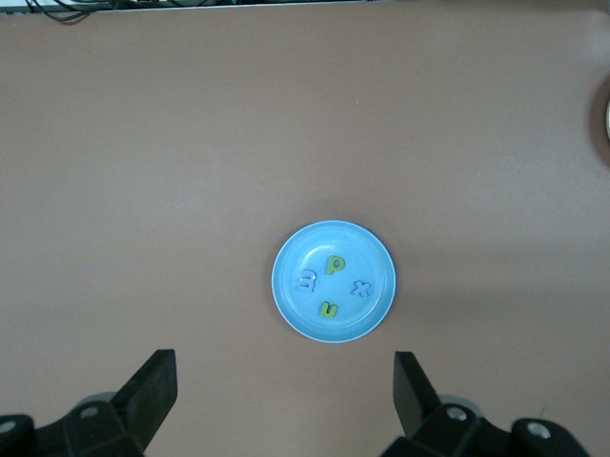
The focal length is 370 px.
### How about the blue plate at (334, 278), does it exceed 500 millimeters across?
Nope.

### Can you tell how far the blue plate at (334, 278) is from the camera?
61.8 centimeters.

